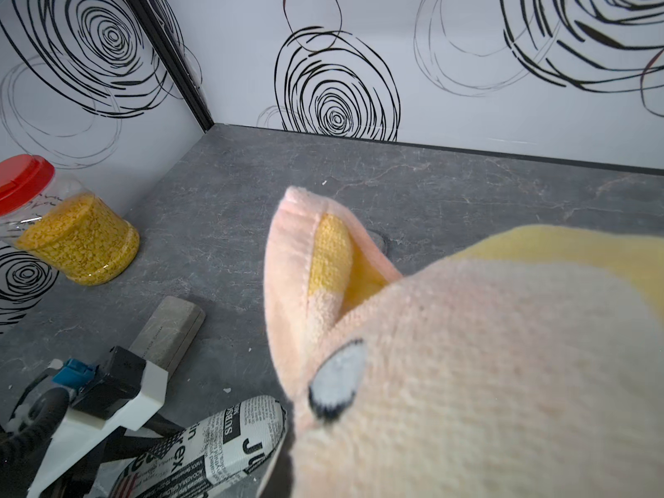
What's the camera's distance to the spot at pixel (x=208, y=345) in centimeters? About 42.0 cm
Which of these two is further from the camera: the spot at pixel (x=182, y=436), the spot at pixel (x=215, y=248)? The spot at pixel (x=215, y=248)
Could you work out the distance between the spot at pixel (x=447, y=177) and the spot at pixel (x=215, y=248) in centimeters? About 44.9 cm
Give the depth of the spot at pixel (x=651, y=214) relative to the camera. Measure in centimeters. About 39.0 cm
Looking at this photo, what's the depth of the spot at pixel (x=447, y=177) in centimeters? About 50.7 cm
closer one? the spot at pixel (x=454, y=120) / the spot at pixel (x=115, y=383) The spot at pixel (x=115, y=383)
